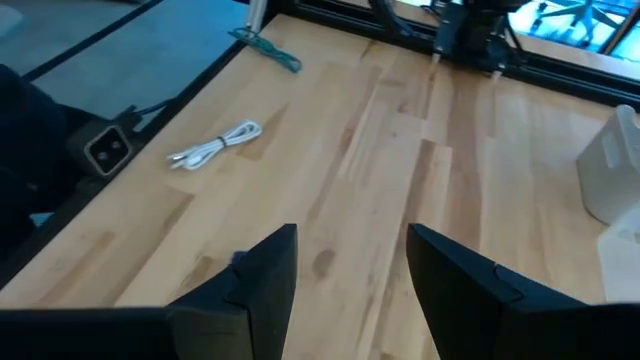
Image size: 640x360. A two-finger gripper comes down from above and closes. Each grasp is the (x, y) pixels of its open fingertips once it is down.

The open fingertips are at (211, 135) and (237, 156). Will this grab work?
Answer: Yes

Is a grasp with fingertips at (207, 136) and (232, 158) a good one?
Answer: Yes

